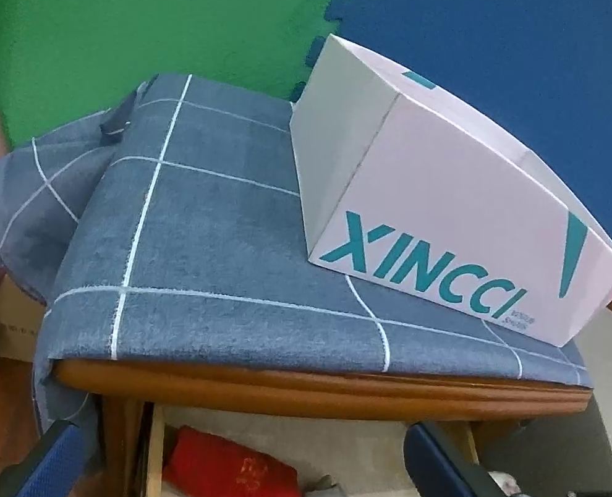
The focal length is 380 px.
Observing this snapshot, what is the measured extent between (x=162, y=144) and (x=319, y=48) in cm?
32.7

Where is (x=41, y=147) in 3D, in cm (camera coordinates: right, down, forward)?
(-33.5, -14.9, 40.0)

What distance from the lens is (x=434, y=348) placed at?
0.21 m

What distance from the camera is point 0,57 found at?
0.40 meters

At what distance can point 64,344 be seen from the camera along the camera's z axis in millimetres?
130

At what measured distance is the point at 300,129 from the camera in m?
0.35

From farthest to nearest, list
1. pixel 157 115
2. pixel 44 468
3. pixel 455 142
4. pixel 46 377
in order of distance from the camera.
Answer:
pixel 157 115 > pixel 455 142 > pixel 46 377 > pixel 44 468

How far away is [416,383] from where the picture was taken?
0.20m

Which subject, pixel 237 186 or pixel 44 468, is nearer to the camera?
pixel 44 468

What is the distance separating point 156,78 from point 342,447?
483 millimetres

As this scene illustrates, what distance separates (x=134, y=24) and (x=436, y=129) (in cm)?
46.2

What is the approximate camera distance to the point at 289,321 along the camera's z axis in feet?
0.58

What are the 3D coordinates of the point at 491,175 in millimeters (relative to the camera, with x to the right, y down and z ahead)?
(106, -44, 197)

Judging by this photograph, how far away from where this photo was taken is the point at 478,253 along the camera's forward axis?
0.23 metres

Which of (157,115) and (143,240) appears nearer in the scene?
(143,240)

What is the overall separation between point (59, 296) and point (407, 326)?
7.37 inches

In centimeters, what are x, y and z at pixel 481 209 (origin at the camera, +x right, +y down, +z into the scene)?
(10.6, -2.7, 21.2)

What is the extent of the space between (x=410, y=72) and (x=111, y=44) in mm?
396

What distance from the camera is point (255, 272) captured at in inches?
7.99

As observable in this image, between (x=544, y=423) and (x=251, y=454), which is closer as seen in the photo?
(x=251, y=454)

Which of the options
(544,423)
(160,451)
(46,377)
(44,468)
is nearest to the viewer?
(44,468)

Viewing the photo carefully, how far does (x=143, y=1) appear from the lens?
16.22 inches

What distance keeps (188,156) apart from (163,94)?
5.34 inches
